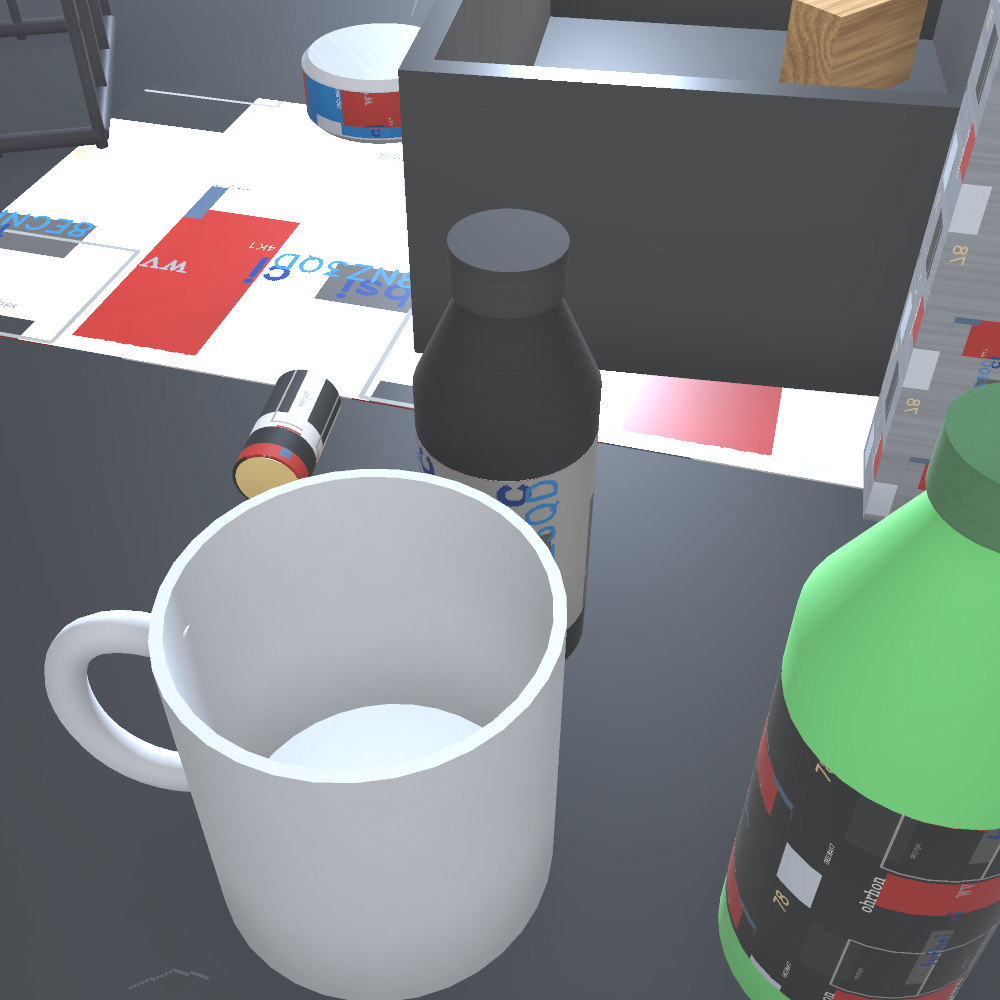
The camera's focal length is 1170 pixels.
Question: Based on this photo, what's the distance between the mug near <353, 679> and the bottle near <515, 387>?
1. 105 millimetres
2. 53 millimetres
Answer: 1

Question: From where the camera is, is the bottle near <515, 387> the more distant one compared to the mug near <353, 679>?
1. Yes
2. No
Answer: 2

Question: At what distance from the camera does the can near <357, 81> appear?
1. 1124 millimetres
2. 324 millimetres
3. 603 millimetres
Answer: 3

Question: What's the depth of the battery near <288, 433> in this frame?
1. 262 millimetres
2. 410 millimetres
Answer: 2

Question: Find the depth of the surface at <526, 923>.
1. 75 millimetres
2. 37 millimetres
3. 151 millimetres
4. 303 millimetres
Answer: 4

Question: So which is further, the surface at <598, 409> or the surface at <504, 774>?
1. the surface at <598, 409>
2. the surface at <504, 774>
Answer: 1

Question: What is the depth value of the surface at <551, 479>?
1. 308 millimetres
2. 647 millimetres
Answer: 1

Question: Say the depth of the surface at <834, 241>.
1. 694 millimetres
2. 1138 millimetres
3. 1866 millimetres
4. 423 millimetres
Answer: 4

